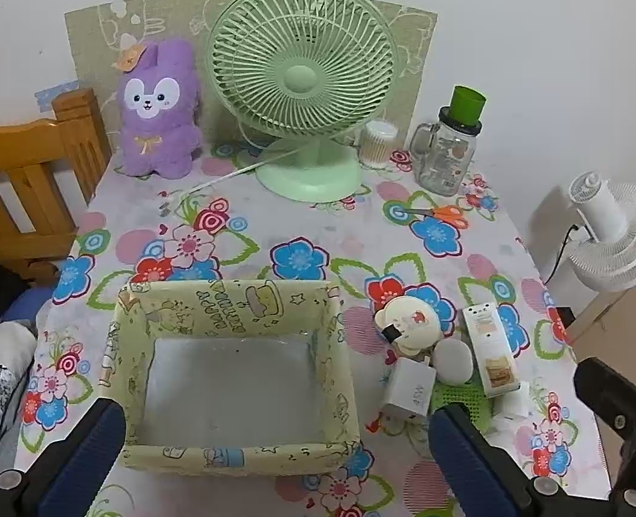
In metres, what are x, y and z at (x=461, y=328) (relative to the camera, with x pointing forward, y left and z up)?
(0.437, -0.182, -0.084)

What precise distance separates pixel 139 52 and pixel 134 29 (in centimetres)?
5.1

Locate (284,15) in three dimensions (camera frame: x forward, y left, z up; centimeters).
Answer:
(31.2, 2.5, 24.4)

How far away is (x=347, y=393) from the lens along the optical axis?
0.267 meters

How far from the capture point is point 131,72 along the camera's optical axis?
463 millimetres

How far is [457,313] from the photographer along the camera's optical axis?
453mm

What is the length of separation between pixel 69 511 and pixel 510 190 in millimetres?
960

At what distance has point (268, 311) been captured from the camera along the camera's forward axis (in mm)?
343

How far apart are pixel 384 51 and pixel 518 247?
0.387 m

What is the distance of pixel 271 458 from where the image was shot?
224mm

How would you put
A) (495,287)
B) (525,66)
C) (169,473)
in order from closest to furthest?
(169,473)
(495,287)
(525,66)

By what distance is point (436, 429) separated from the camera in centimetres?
10.3

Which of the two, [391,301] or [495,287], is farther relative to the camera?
[495,287]

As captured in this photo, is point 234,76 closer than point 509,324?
Yes

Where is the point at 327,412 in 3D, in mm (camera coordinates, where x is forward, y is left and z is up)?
(297, -11, -131)

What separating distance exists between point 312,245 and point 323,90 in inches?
8.06

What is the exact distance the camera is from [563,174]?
0.788 m

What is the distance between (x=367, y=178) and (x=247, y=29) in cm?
33.7

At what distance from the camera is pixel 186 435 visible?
0.997 ft

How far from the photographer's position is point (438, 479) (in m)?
0.313

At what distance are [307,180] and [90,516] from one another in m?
0.520

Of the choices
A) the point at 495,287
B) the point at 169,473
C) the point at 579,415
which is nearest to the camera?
the point at 169,473

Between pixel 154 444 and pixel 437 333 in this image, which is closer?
pixel 154 444
